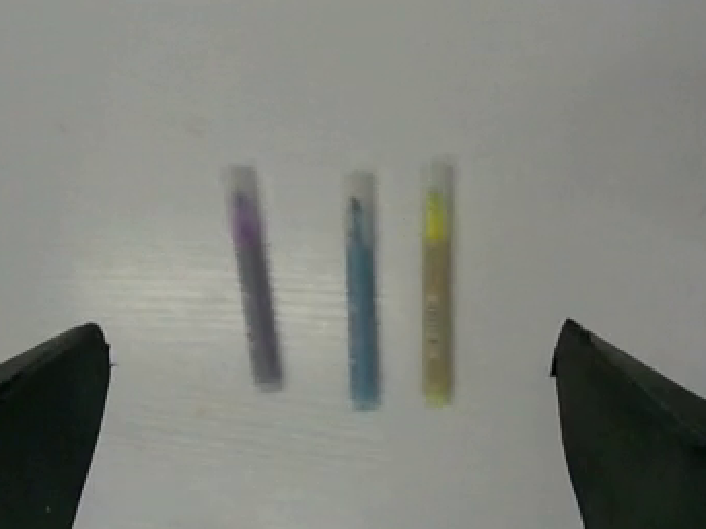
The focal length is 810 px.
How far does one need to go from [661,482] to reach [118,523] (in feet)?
1.277

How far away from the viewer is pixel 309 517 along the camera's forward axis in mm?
408

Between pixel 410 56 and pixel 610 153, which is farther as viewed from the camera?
pixel 410 56

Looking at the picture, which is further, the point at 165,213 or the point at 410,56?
the point at 165,213

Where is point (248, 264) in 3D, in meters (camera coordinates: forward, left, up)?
(0.426, 0.055, 0.000)

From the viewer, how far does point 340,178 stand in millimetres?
418

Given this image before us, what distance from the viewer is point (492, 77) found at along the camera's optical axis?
40.2 centimetres

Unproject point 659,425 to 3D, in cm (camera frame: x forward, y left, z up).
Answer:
(9.9, -3.8, -2.0)

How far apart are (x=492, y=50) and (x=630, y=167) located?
0.089m

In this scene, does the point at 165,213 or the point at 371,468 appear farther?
the point at 165,213

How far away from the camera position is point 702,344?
36.8 centimetres

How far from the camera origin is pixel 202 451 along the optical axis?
0.425 m

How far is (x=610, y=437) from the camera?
0.390 feet

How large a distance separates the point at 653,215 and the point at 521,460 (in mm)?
131

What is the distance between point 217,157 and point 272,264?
0.067 metres

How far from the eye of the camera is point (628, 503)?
0.111 m

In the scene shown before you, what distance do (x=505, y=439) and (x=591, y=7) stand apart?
214mm

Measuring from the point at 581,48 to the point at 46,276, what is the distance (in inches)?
12.34

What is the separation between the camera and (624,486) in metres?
0.113

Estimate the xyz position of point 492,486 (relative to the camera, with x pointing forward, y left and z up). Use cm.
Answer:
(38.6, -6.6, -10.5)

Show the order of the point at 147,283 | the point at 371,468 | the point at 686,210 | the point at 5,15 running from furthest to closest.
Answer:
1. the point at 5,15
2. the point at 147,283
3. the point at 371,468
4. the point at 686,210

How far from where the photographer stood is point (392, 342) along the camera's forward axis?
40.4 cm

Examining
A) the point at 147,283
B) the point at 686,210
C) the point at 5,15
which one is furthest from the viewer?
the point at 5,15
